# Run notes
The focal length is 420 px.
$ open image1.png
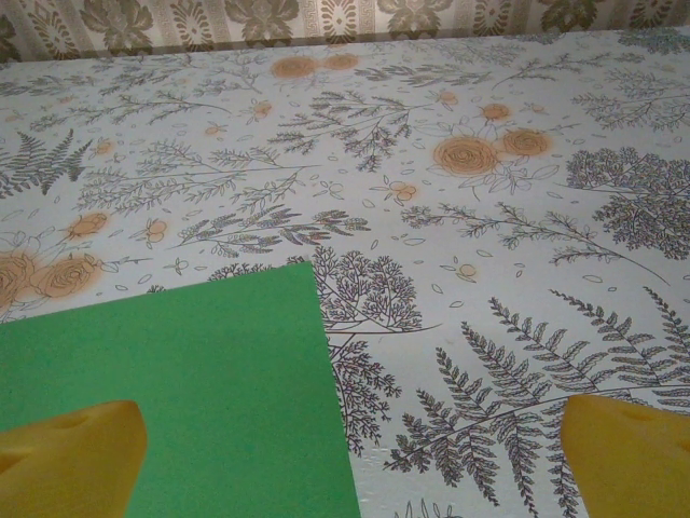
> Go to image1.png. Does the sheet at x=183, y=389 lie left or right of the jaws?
left
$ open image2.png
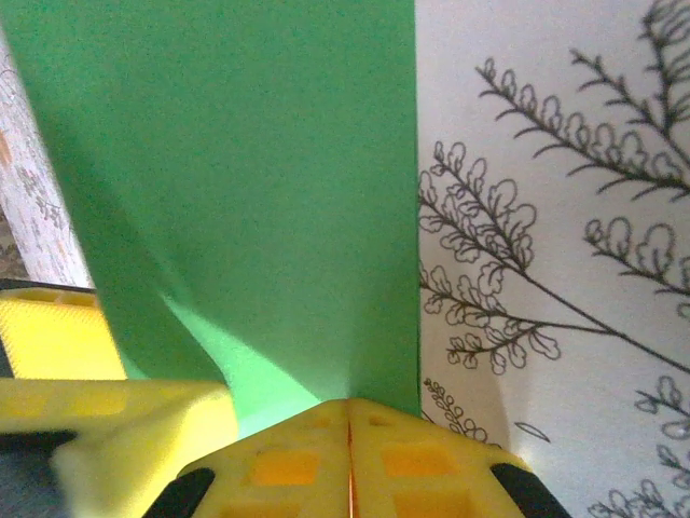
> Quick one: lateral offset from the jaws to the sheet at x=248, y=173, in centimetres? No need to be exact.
left 2cm
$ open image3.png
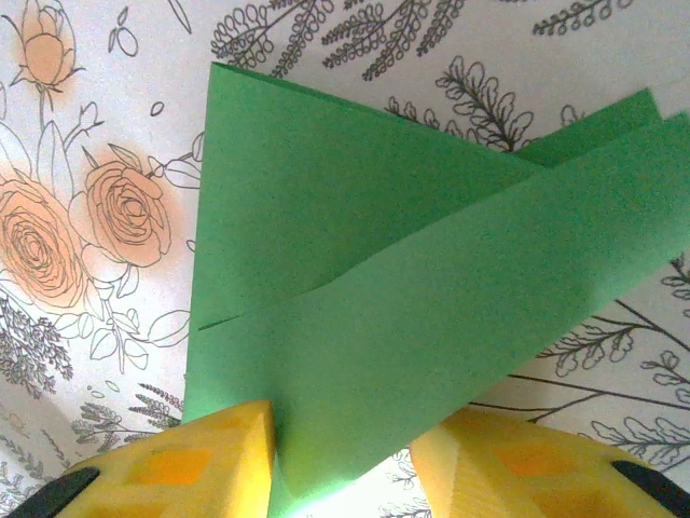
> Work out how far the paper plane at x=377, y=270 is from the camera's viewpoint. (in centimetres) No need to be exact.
approximately 7cm
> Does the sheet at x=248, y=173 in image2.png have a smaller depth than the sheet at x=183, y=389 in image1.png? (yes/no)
yes
